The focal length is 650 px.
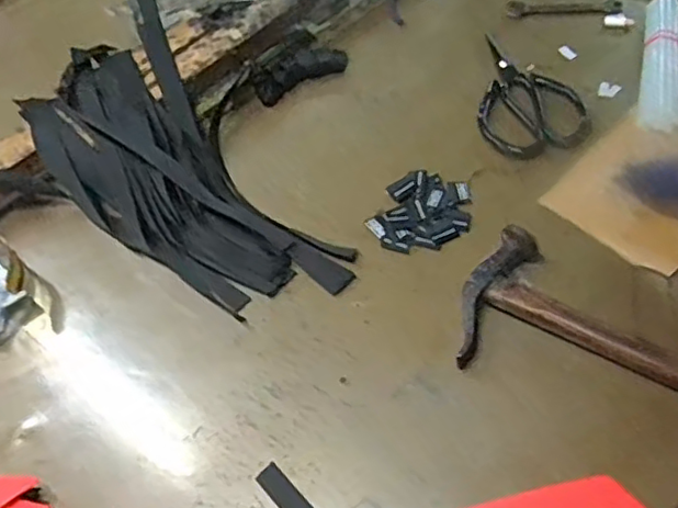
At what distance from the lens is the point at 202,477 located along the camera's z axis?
1.533ft

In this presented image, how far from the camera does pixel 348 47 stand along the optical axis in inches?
28.57

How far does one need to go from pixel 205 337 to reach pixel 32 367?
141mm

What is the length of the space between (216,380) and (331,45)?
15.62 inches

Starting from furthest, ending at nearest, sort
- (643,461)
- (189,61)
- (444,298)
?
(189,61)
(444,298)
(643,461)

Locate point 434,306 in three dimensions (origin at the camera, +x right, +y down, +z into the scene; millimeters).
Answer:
(80, 43, 526)

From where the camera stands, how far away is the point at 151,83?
0.66 m

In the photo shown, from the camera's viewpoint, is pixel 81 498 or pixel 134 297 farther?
pixel 134 297

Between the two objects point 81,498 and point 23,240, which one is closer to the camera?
point 81,498

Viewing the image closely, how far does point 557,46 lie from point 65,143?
1.610ft

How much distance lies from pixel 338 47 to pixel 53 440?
47.1 centimetres

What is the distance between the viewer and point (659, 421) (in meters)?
0.44

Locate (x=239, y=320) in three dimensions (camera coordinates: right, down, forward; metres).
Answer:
(-0.078, 0.055, 0.539)

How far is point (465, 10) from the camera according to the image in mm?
768

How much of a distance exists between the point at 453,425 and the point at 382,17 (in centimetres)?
48.3

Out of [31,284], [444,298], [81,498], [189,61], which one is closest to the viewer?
[81,498]

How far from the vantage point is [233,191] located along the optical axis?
61.2 centimetres

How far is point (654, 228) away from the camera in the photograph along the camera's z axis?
0.52 meters

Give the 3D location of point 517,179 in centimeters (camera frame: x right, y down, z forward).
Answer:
(16.3, -6.8, 58.0)

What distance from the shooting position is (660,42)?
0.63 meters

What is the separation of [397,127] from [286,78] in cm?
12.6

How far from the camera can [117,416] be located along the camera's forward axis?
509 millimetres

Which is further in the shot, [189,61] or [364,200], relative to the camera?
[189,61]
